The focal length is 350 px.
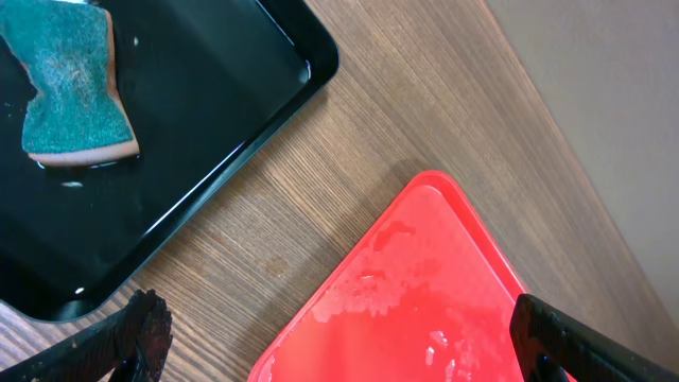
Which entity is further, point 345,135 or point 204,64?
point 345,135

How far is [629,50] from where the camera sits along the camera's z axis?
39.3cm

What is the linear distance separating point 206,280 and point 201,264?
1.3cm

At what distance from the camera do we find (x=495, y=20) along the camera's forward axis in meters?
0.46

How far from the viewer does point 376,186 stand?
344 mm

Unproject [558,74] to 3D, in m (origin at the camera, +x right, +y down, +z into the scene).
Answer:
(0.295, -0.159, 0.460)

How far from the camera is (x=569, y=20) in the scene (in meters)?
0.41

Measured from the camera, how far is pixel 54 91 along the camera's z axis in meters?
0.20

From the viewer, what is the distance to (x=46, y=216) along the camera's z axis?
215mm

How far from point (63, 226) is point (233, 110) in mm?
139

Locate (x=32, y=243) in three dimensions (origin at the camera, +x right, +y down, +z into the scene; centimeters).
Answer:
(-19.0, 3.2, 21.1)

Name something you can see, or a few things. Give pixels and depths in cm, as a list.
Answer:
- black tray (202, 101): 26.4 cm
- green sponge (69, 85): 19.9 cm

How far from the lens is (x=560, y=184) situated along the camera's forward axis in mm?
505

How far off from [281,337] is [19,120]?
23.3 centimetres

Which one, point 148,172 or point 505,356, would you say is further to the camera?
point 505,356

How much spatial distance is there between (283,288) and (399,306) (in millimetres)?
124

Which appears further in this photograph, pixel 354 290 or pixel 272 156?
pixel 354 290

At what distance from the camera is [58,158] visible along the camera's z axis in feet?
0.66
